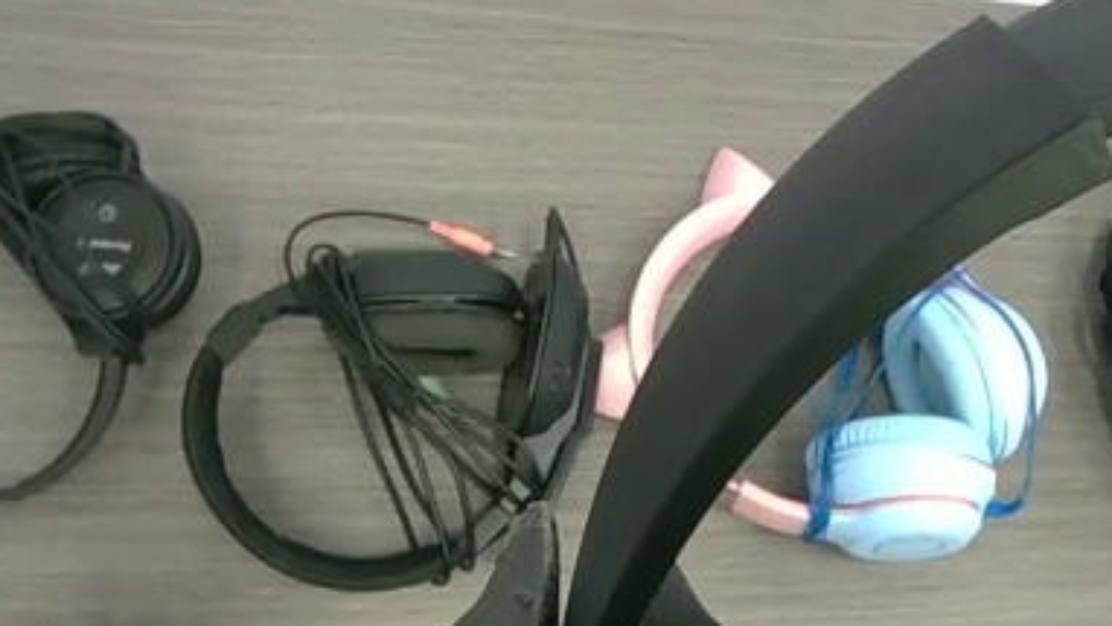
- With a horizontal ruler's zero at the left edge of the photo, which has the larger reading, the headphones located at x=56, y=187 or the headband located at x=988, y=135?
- The headband.
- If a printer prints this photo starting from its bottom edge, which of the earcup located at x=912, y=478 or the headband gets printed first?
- The earcup.
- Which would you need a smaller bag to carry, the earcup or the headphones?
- The earcup.
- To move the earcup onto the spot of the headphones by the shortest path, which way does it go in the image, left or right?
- Left.
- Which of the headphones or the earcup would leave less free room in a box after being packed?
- The headphones.
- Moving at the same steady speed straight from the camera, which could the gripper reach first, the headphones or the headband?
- The headband.
